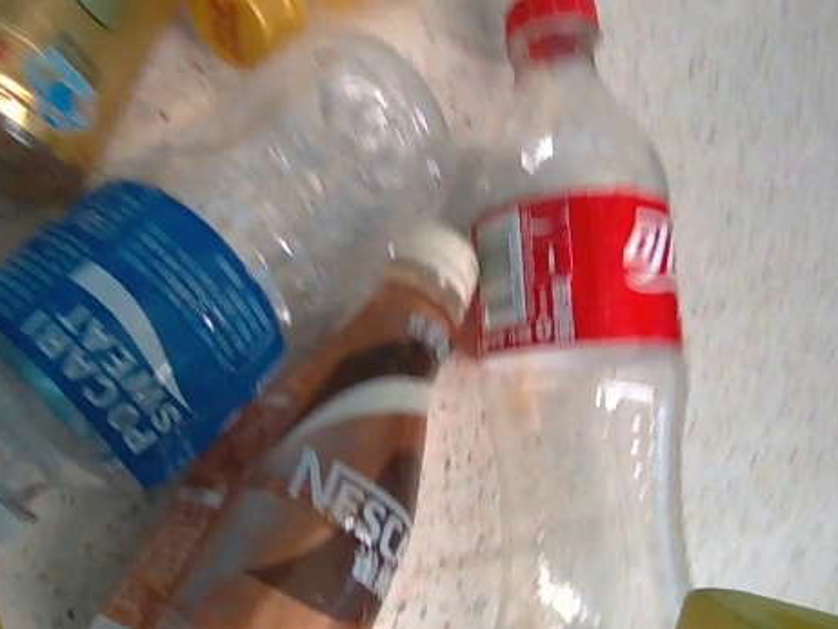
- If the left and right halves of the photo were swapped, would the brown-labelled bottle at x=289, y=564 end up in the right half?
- yes
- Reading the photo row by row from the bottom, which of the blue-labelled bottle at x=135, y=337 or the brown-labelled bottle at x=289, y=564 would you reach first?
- the brown-labelled bottle
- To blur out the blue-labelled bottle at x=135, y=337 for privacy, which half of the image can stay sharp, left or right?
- right
